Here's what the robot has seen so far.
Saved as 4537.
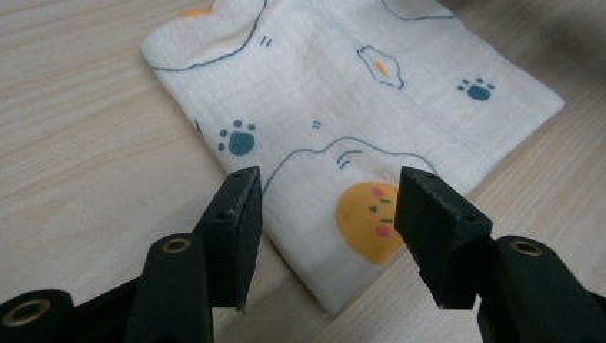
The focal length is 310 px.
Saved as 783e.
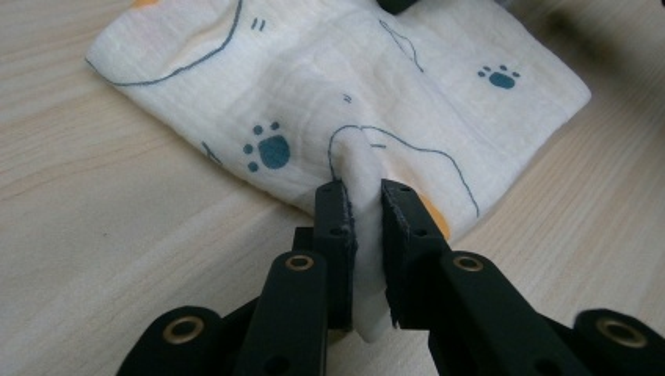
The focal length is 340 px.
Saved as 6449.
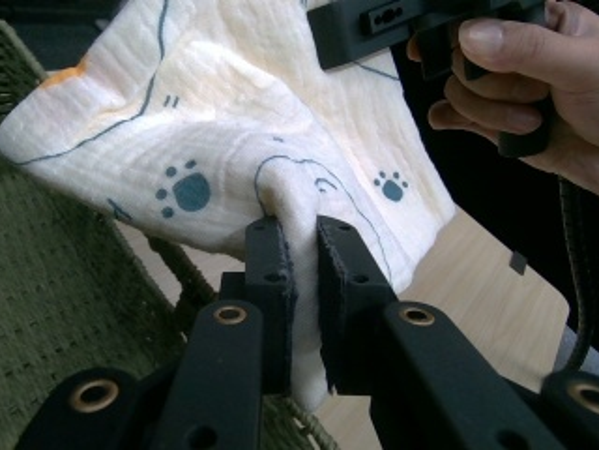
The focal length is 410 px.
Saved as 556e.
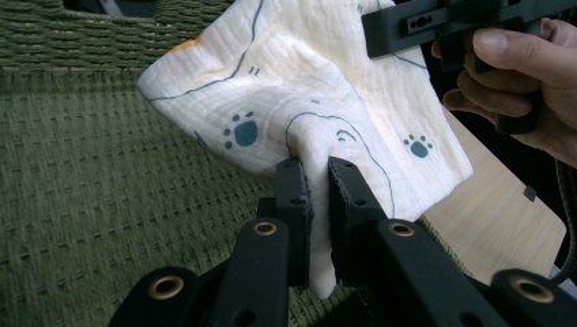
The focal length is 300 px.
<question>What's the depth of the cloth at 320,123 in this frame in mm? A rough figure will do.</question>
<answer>109 mm</answer>
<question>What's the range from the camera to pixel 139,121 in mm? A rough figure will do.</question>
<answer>311 mm</answer>
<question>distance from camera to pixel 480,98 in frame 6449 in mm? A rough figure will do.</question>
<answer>214 mm</answer>
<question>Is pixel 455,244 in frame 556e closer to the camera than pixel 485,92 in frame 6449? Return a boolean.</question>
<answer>false</answer>
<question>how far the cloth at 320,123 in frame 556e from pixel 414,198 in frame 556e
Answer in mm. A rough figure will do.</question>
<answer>86 mm</answer>
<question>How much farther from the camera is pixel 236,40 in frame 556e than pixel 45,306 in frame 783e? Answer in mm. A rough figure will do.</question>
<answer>47 mm</answer>
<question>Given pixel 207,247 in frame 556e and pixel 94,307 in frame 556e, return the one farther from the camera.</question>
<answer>pixel 207,247 in frame 556e</answer>
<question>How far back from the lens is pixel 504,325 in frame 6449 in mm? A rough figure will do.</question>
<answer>491 mm</answer>
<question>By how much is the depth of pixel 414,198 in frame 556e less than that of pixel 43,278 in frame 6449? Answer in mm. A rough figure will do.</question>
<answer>112 mm</answer>
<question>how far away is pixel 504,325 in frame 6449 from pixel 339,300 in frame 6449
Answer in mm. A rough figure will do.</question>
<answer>482 mm</answer>
